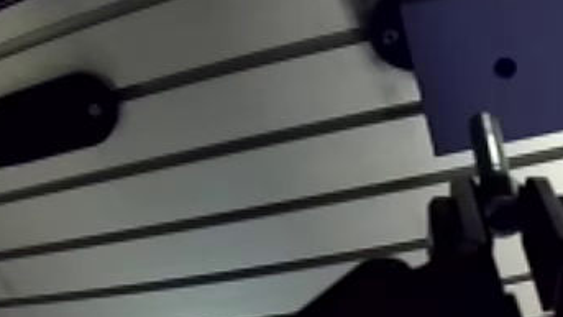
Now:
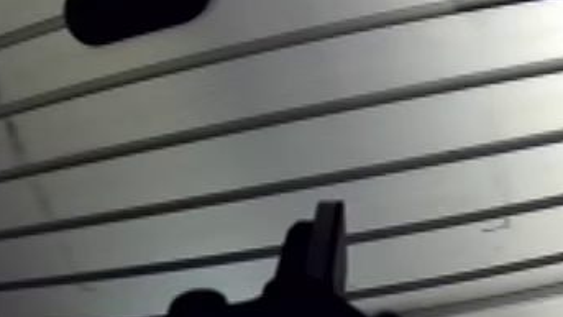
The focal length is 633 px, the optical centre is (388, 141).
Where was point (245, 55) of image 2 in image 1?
[165, 165]
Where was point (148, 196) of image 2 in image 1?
[98, 282]
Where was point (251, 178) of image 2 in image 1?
[191, 269]
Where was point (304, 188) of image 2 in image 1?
[243, 277]
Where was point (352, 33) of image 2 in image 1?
[269, 145]
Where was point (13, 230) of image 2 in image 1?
out of view
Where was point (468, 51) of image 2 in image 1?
[395, 158]
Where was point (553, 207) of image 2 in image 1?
hidden
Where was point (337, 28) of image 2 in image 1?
[254, 138]
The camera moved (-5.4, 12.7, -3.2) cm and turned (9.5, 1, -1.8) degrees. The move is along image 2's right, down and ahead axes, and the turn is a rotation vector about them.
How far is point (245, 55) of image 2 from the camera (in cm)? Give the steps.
Match in image 1: (165, 165)
Lens distortion: too large to triangulate
Depth by eye ≈ 39.7 cm
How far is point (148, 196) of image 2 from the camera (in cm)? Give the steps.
Match in image 1: (98, 282)
Lens distortion: too large to triangulate
Depth by eye ≈ 43.4 cm
